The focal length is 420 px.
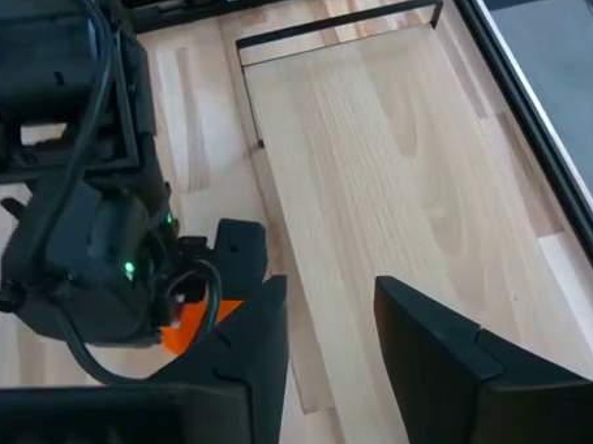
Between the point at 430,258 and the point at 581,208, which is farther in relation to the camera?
the point at 581,208

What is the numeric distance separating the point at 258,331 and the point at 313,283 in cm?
27.2

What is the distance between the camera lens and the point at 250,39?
39.3 cm

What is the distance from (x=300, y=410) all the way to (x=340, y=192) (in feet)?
0.788

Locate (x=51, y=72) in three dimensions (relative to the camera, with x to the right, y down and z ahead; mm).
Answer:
(-118, -72, 205)

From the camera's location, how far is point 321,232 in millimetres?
358

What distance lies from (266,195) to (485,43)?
0.373 m

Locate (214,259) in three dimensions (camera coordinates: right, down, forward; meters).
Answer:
(-0.065, 0.030, 0.338)

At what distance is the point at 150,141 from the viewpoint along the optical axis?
23.2cm

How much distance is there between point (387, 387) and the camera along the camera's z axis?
0.312 meters

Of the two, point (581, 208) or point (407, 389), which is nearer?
point (407, 389)

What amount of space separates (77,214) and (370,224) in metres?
0.227

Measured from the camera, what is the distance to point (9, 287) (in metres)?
0.194

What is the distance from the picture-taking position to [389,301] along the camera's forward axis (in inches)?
3.77

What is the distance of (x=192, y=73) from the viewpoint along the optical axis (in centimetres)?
60.7

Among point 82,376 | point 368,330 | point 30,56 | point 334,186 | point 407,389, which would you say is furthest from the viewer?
point 82,376

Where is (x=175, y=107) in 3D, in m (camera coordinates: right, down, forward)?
(-0.167, -0.158, 0.587)

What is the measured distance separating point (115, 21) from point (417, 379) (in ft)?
0.721

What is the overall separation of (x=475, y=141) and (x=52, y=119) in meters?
0.332

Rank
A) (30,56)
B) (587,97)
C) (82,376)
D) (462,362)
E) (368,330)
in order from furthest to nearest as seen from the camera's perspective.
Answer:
(587,97)
(82,376)
(368,330)
(30,56)
(462,362)

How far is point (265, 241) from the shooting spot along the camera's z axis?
14.01 inches

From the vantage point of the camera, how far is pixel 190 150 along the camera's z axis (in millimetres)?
563

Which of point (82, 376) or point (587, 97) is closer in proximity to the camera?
point (82, 376)
